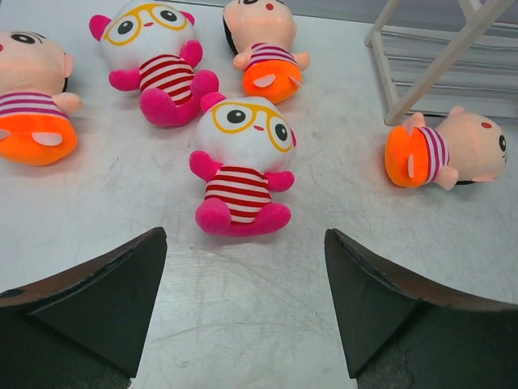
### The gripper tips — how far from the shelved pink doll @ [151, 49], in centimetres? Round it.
36 centimetres

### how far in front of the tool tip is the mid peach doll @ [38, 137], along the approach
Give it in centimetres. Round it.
19 centimetres

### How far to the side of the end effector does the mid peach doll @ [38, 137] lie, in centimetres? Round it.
left 24 centimetres

